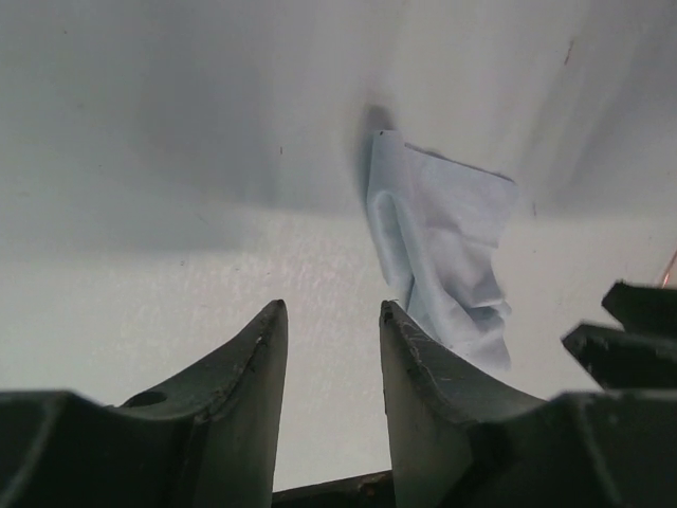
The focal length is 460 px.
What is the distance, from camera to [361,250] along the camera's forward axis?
188mm

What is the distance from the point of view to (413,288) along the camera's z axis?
0.682ft

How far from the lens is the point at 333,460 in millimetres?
244

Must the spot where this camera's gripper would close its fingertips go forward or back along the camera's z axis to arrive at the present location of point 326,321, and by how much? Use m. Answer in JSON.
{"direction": "forward", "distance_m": 0.048}

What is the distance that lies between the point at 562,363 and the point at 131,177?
278mm

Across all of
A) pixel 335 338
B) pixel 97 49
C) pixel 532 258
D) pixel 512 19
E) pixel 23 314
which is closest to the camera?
pixel 97 49

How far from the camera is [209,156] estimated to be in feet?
0.479

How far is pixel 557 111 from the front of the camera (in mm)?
197

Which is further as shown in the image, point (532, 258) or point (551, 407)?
point (532, 258)

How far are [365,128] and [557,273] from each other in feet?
0.495

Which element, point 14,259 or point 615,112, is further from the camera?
point 615,112

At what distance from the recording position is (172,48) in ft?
0.421

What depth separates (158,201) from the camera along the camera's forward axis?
0.146 metres

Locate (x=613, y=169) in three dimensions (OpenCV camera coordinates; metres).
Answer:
(0.140, -0.043, 0.230)

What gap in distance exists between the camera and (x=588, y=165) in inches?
8.68

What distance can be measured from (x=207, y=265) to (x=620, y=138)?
204mm

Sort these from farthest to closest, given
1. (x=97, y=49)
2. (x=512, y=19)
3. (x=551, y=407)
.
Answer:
(x=512, y=19)
(x=97, y=49)
(x=551, y=407)

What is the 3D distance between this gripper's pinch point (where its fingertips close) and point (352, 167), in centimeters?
5.4

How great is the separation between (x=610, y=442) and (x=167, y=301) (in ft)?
0.504

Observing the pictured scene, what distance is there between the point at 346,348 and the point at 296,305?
0.038 meters

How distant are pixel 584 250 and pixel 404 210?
12.9 centimetres

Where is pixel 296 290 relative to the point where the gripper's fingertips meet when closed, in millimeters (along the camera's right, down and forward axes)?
(-15, -4, 34)

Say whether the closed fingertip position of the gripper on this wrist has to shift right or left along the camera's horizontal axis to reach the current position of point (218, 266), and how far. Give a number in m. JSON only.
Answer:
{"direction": "left", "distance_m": 0.042}

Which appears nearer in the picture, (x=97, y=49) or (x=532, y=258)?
(x=97, y=49)

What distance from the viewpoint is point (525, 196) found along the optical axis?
213 mm

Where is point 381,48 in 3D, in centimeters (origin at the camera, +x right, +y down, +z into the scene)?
(1.5, -6.9, 15.3)

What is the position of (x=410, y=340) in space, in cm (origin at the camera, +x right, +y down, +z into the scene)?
(1.7, 2.0, 10.6)
